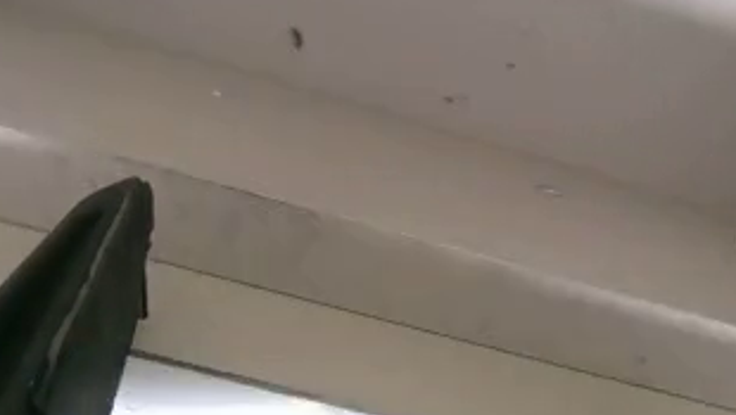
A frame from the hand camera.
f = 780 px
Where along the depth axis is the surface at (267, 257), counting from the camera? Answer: 16.5 cm
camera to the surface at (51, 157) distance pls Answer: 16.4 cm
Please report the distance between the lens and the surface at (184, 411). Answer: 14.1 cm
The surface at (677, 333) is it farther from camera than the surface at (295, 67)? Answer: nope
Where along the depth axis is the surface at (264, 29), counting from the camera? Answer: 28.1 cm
